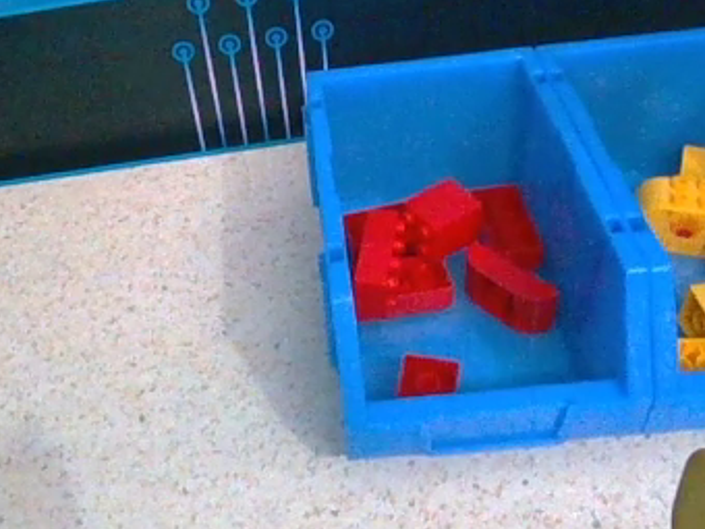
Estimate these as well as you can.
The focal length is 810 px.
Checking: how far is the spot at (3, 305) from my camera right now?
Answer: about 0.552 metres
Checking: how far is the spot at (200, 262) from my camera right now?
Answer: about 0.574 metres
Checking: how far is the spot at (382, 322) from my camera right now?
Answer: about 0.526 metres
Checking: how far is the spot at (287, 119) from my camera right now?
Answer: about 0.676 metres
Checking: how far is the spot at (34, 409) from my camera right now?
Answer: about 0.491 metres
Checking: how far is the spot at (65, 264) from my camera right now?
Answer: about 0.577 metres
